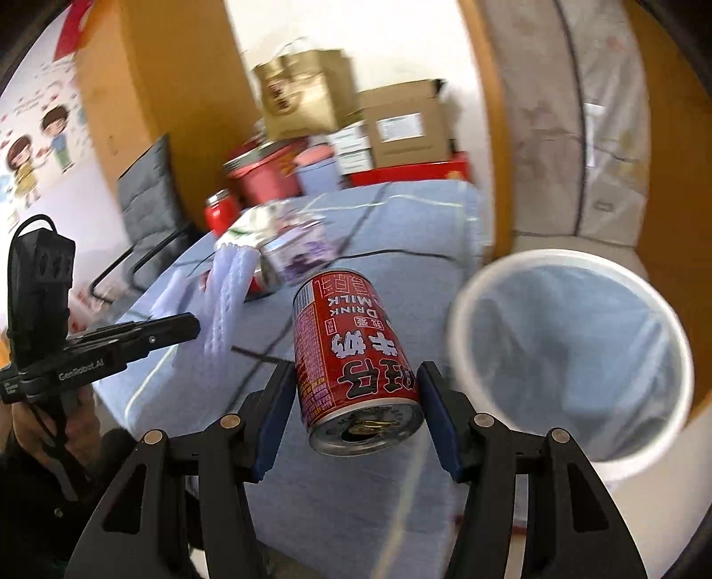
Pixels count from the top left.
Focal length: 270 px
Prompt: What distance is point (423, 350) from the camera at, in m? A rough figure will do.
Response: 0.20 meters

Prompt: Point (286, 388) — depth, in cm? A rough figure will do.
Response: 9 centimeters

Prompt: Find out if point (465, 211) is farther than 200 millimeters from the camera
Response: yes

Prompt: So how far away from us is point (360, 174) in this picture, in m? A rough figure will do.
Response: 0.85 meters

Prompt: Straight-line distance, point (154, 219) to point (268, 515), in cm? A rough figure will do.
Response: 85 centimeters

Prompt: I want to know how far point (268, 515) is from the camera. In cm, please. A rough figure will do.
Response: 13 centimeters

